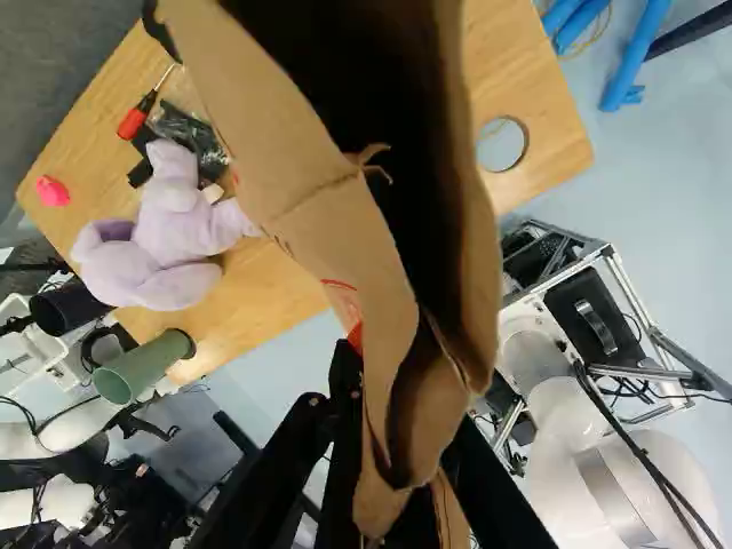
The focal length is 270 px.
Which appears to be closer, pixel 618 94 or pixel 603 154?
pixel 618 94

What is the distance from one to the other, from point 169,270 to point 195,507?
114.26 inches

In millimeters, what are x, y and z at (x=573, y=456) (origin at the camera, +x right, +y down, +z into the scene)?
(297, 260, 408)

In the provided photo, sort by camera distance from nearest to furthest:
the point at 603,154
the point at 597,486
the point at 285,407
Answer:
the point at 597,486 → the point at 603,154 → the point at 285,407

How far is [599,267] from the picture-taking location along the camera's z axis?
0.649 metres

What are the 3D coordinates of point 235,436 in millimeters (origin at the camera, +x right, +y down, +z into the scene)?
(-961, 1019, 1829)

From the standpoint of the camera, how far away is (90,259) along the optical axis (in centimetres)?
41.8

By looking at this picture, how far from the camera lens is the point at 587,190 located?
1.052 m

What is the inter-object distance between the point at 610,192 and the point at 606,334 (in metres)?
0.673

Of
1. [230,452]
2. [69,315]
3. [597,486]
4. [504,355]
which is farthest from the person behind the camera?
[230,452]

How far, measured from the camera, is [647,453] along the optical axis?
337mm

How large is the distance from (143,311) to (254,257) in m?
0.358

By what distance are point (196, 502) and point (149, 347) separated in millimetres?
2586

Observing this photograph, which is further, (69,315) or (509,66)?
(69,315)

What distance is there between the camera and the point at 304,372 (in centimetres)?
157.7

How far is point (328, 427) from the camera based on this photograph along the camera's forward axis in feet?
0.395

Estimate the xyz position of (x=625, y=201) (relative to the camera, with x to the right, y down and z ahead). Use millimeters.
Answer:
(961, -325, 1043)

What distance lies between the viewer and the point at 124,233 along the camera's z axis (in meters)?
0.486

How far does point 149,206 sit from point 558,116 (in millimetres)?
655

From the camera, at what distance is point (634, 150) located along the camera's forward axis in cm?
98.0

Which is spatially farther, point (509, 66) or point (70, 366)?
point (70, 366)

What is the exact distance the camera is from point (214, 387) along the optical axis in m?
1.734

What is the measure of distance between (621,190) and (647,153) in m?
0.144
